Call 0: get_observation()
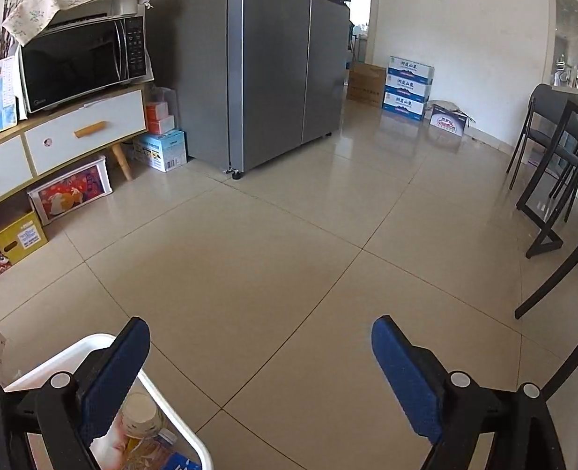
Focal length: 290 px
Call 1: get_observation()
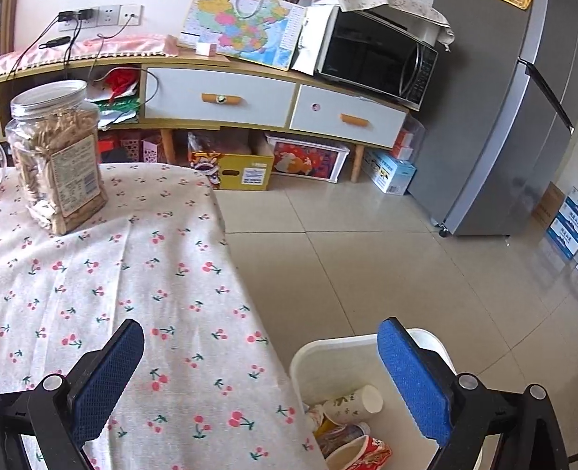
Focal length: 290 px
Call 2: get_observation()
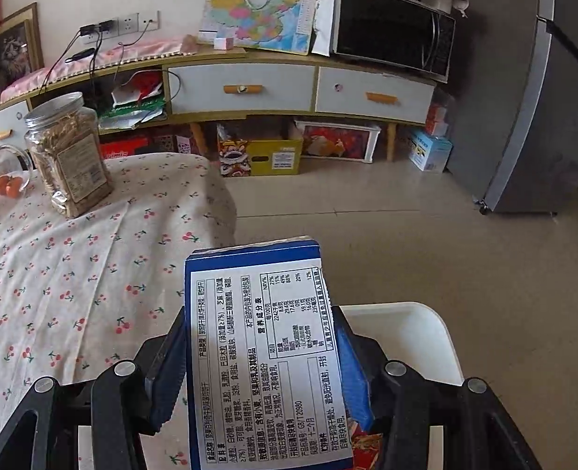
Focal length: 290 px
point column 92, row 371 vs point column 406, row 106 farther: Point column 406, row 106
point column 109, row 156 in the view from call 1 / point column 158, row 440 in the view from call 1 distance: 919 mm
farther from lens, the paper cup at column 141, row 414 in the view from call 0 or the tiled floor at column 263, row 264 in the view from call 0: The tiled floor
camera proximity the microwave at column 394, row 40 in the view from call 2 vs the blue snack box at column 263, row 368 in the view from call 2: The blue snack box
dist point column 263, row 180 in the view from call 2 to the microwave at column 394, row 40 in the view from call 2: 678 mm
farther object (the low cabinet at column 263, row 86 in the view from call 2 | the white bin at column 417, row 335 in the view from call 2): The low cabinet
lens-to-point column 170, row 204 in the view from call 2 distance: 347 mm
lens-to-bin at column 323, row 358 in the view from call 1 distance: 308 mm
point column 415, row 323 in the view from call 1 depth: 723 mm
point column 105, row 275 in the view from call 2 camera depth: 249 mm
